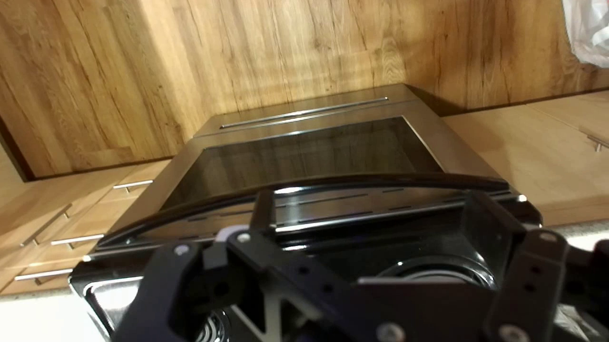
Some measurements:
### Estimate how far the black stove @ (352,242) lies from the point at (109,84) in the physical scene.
123 cm

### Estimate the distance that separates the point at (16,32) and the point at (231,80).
79 cm

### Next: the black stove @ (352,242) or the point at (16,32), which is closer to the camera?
the black stove @ (352,242)

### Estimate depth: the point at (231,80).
132 cm

